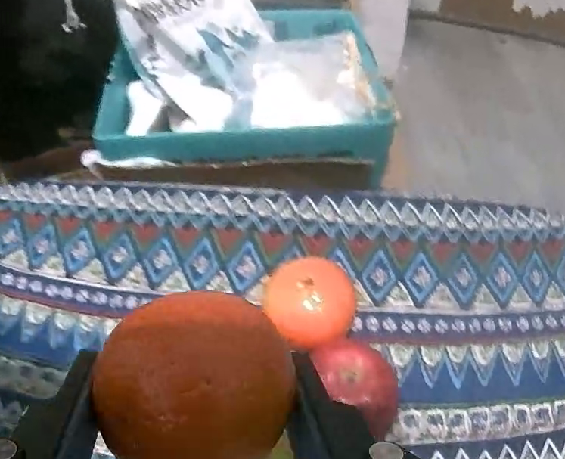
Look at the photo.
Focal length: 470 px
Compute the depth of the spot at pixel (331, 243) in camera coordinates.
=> 0.377 m
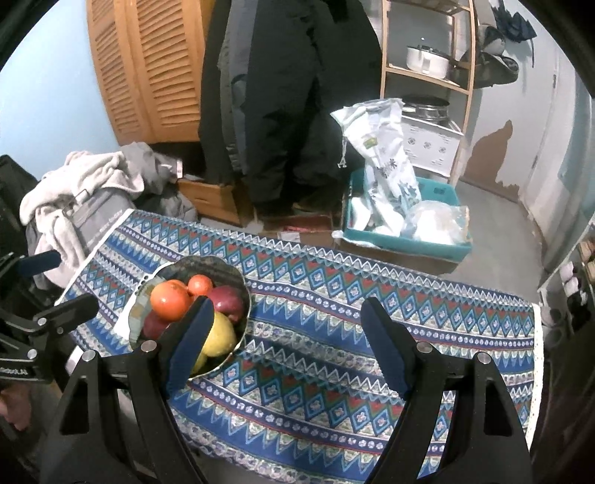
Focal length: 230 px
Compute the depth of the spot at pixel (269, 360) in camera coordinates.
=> 0.303 m
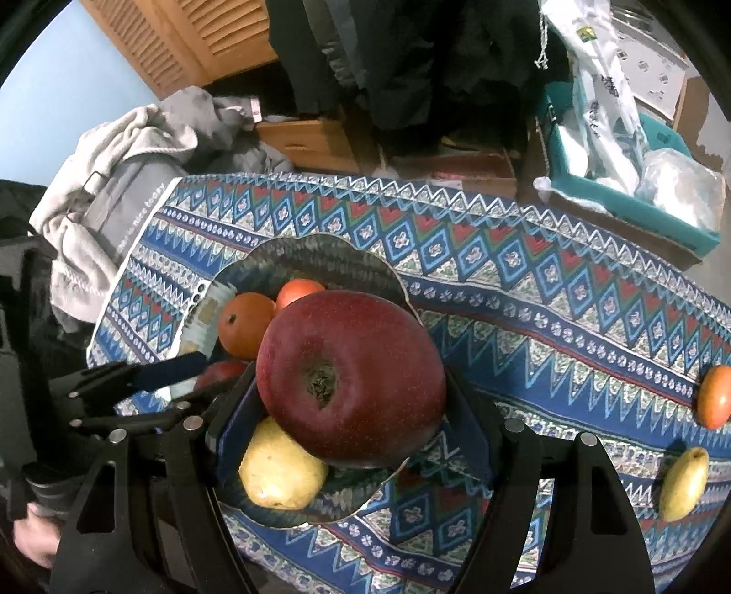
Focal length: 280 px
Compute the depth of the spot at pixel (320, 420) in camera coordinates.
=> 0.078 m
